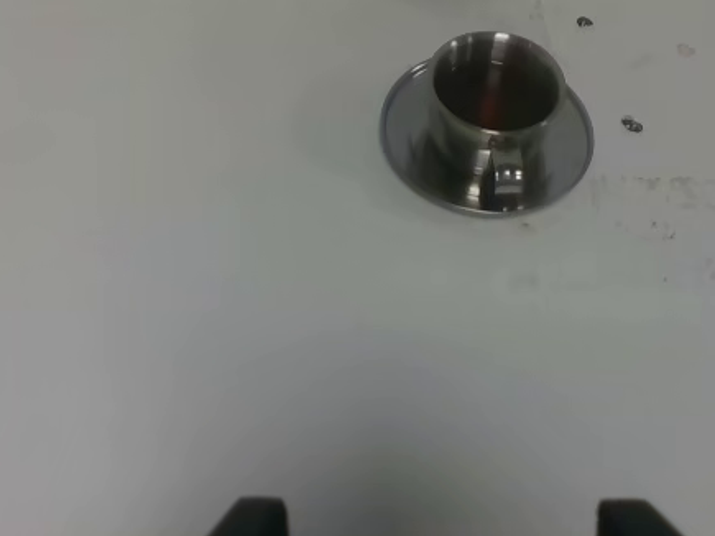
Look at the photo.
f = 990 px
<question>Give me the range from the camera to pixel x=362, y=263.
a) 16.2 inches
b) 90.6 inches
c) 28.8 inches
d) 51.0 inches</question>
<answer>a</answer>
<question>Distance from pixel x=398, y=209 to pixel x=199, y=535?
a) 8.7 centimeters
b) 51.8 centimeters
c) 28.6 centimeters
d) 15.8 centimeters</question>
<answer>d</answer>
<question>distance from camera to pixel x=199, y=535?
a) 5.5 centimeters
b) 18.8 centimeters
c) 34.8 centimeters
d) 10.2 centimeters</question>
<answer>c</answer>
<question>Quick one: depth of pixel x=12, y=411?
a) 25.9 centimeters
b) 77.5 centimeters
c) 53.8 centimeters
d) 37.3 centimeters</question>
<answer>d</answer>
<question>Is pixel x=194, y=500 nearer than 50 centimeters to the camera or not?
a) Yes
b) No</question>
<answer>a</answer>
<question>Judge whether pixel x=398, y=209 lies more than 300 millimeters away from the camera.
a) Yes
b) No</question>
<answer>a</answer>
